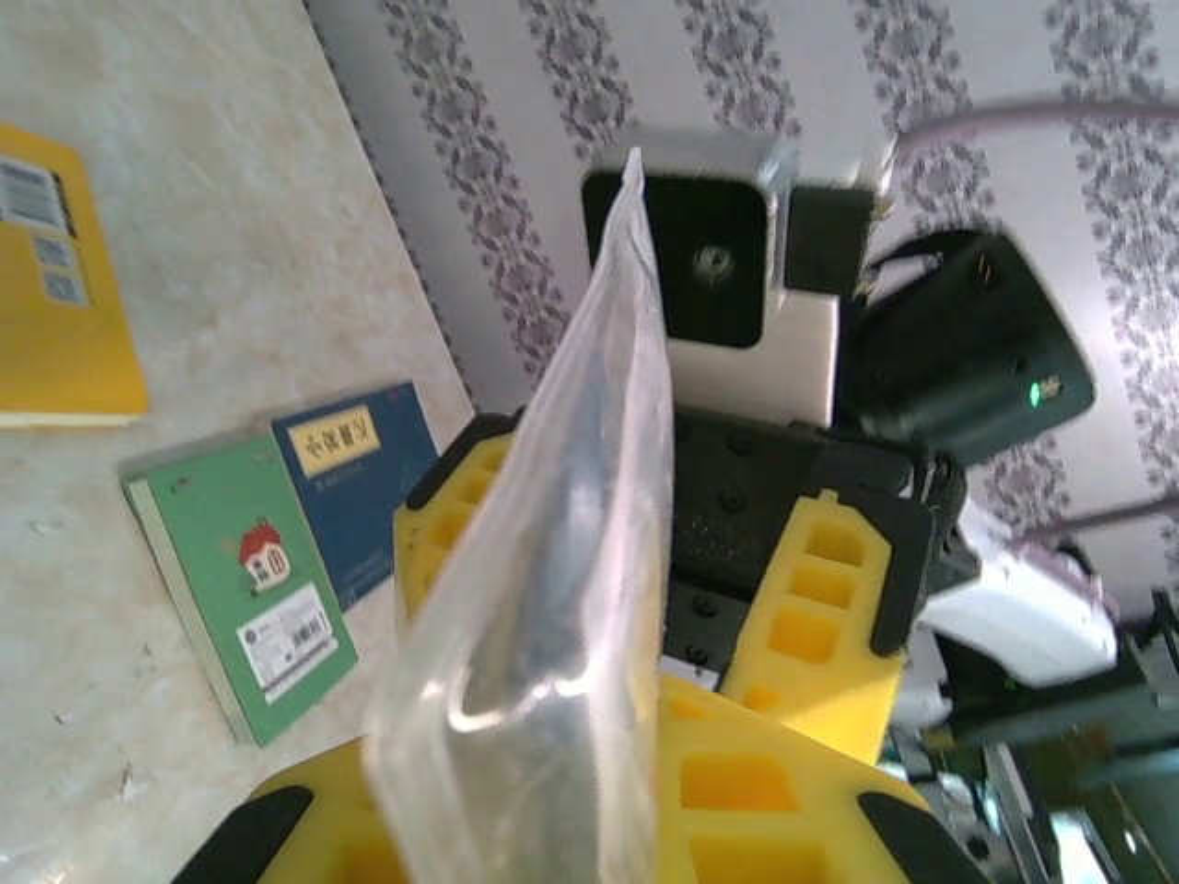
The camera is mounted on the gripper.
(1) If the arm picks up objects in order from the right of the image to the left, which does it grab first, the yellow book near column 70, row 372 or the white printed paper label near column 288, row 639?
Solution: the white printed paper label
(2) If the picture were reflected across its vertical centre line, is the yellow book near column 70, row 372 then to the right or left of the white printed paper label near column 288, row 639?
Solution: right
(3) From one position equally far from both, which of the green book near column 231, row 542 or the white printed paper label near column 288, row 639 would only fit entirely in the frame at a wider zoom?
Solution: the green book
(4) Compared with panning left, does panning the camera right carry more or less chance of the green book near column 231, row 542 blocking the middle of the view?
Solution: less
(5) If one arm comes in from the left edge of the photo and another from the right, which arm is farther from the green book near column 231, row 542, left or right?
Solution: right
(6) If you wanted to hide one of these under the other, which would go underneath, the green book near column 231, row 542 or the white printed paper label near column 288, row 639?
Solution: the white printed paper label
